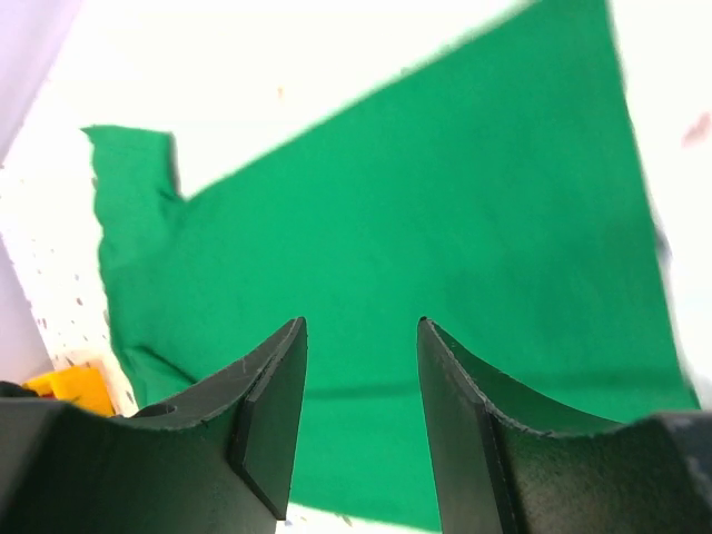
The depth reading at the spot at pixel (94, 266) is 0.57 metres.
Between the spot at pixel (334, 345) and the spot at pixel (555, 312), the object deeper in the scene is the spot at pixel (334, 345).
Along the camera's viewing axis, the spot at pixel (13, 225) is 0.71 metres out.
